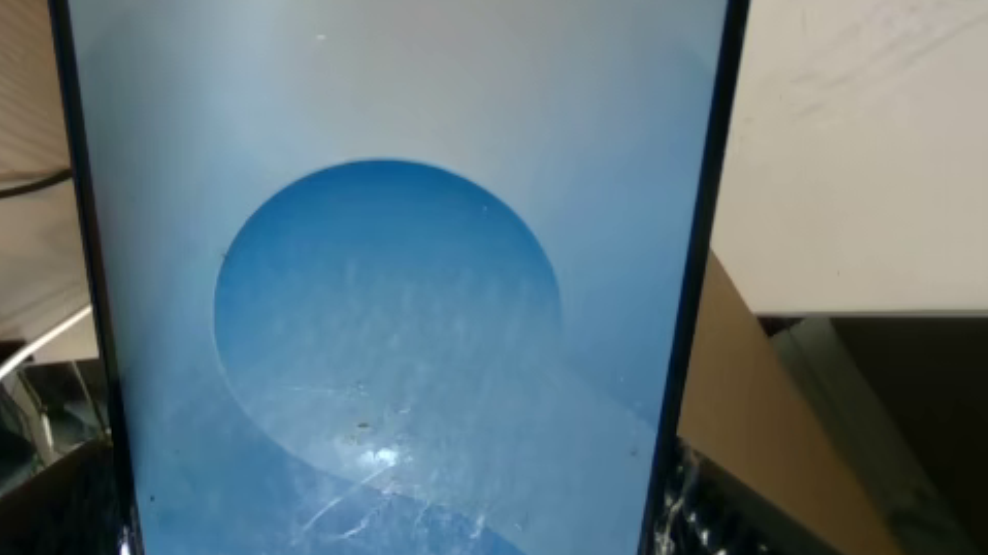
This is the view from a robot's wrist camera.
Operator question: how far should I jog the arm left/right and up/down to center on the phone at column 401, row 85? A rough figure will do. Right: 0.00 m, up: 0.06 m
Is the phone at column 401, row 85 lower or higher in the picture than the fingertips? Higher
